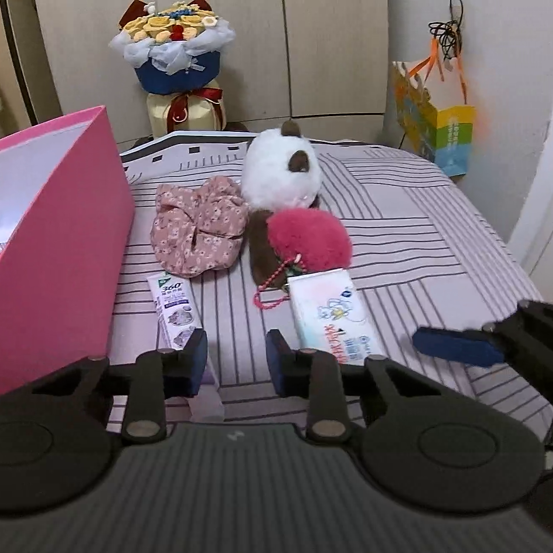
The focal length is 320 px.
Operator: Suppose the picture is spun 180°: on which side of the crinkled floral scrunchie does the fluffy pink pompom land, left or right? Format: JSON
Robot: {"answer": "left"}
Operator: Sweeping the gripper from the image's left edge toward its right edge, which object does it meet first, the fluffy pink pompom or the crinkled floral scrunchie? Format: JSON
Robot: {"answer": "the crinkled floral scrunchie"}
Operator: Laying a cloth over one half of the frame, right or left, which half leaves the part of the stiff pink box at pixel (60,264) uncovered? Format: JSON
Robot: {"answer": "right"}
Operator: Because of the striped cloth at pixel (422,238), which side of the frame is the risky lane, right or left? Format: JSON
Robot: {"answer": "right"}
